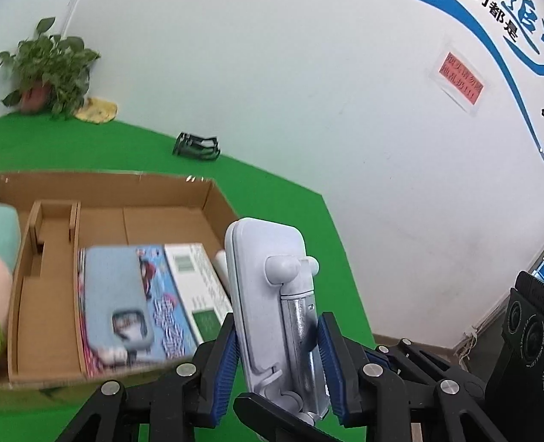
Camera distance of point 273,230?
5.3 in.

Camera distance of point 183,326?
10.3 in.

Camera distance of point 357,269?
48.2 in.

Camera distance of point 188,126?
35.1 in.

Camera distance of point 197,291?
12.2 in.

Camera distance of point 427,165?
37.6 in.

